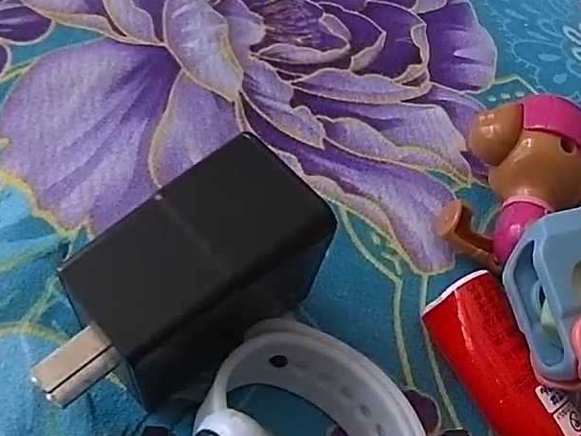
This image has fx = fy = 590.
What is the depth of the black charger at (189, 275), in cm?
11.8
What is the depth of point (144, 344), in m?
0.101
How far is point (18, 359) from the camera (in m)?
0.127
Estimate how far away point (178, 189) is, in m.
0.115
